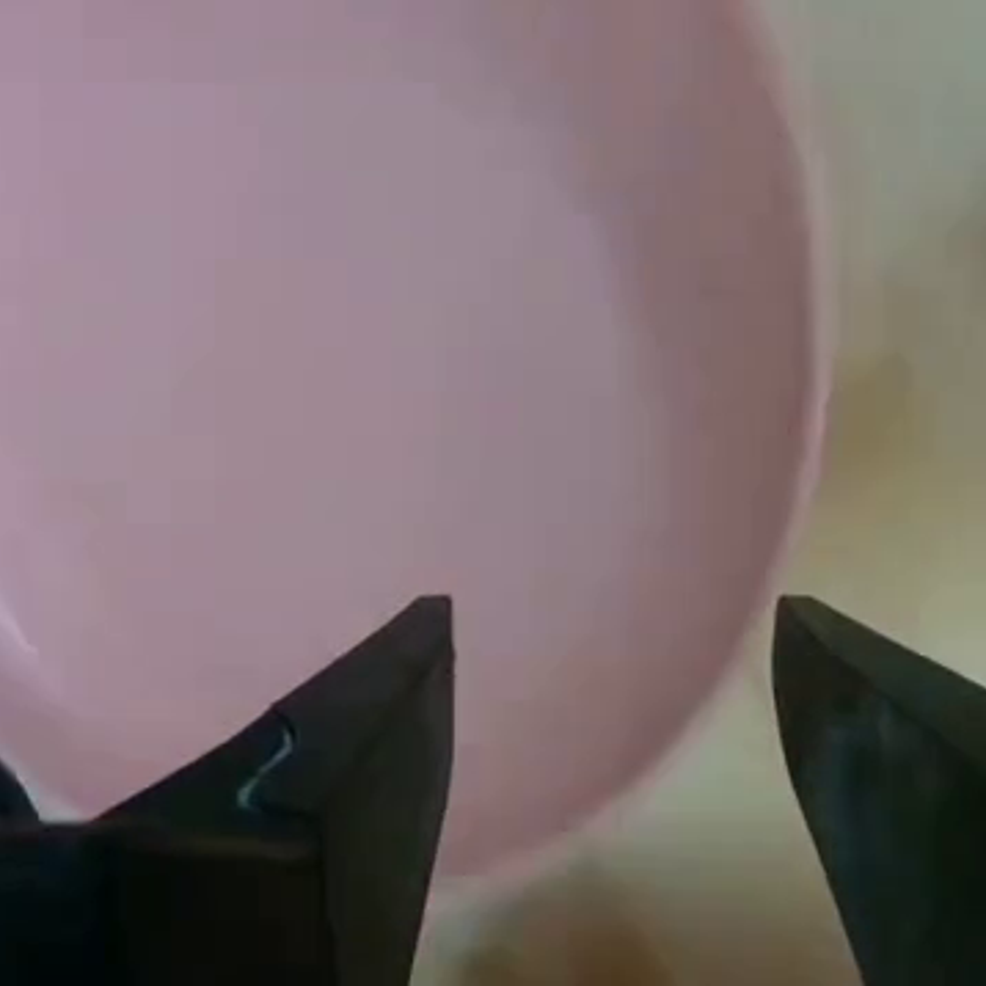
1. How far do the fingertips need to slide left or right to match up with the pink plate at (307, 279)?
2.2 inches to the left
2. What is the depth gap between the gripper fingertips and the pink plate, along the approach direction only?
2.7 inches
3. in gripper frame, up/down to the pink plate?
1.3 inches up
